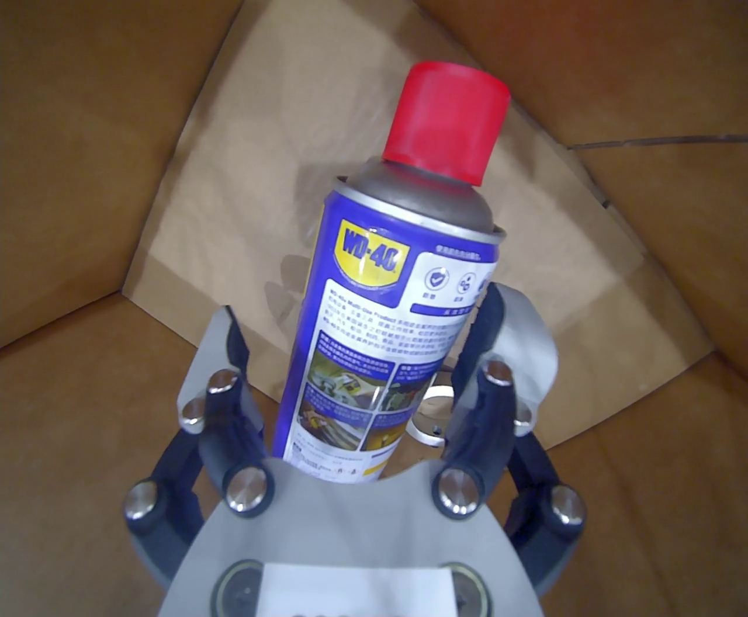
Tell me the width of the red cap in the real world.
3.1 cm
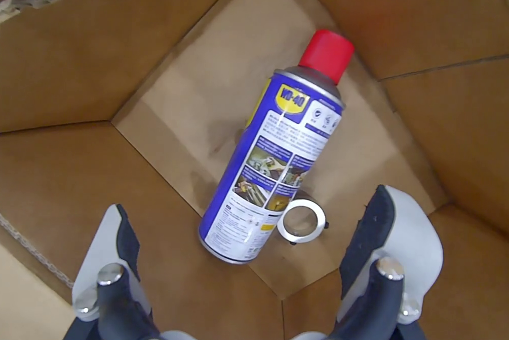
Tell me the width of the blue spray can in the real world.
6.0 cm
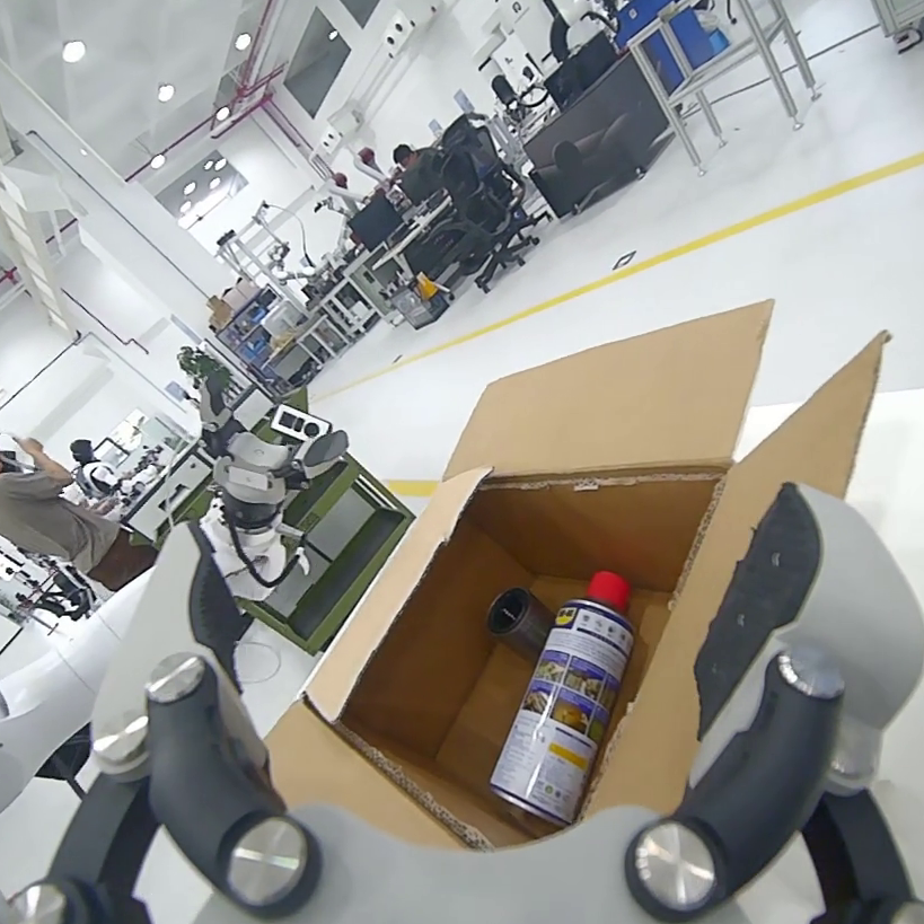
Tell me the width of the spray can in the real world.
6.5 cm
